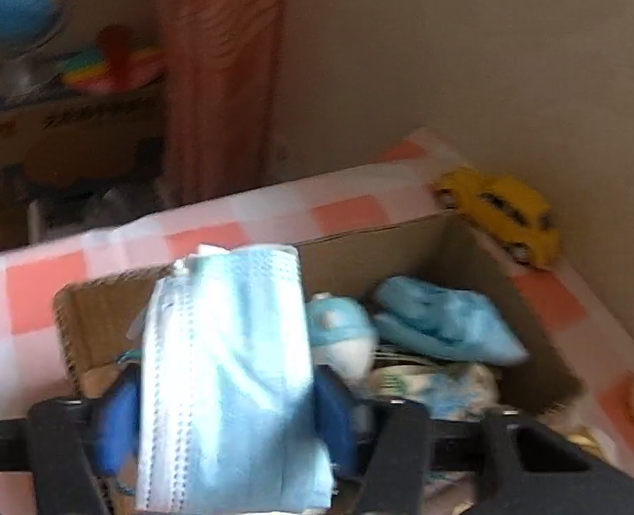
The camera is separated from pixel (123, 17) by 37.5 inches.
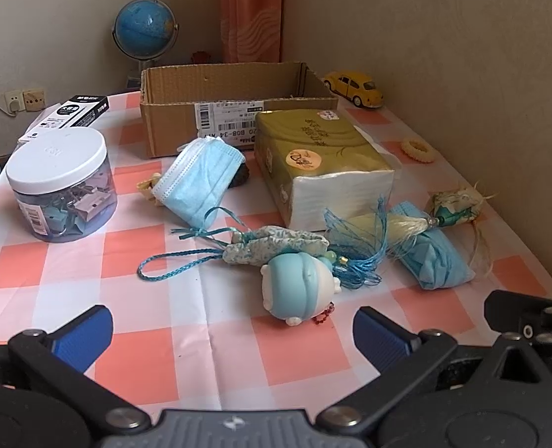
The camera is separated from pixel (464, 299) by 10.8 inches.
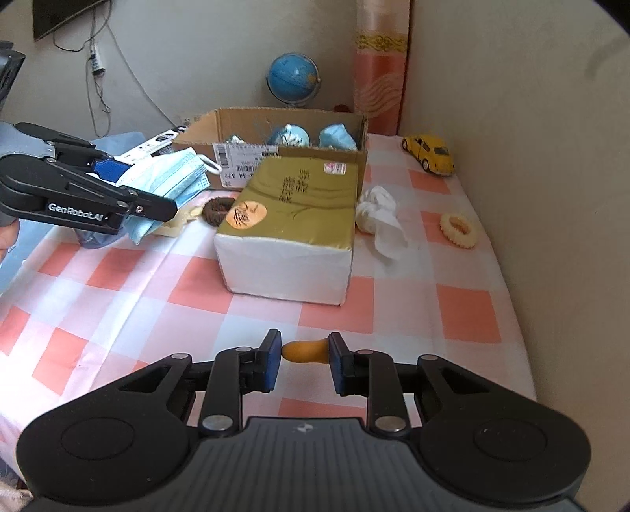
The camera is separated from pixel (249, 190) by 9.0 inches.
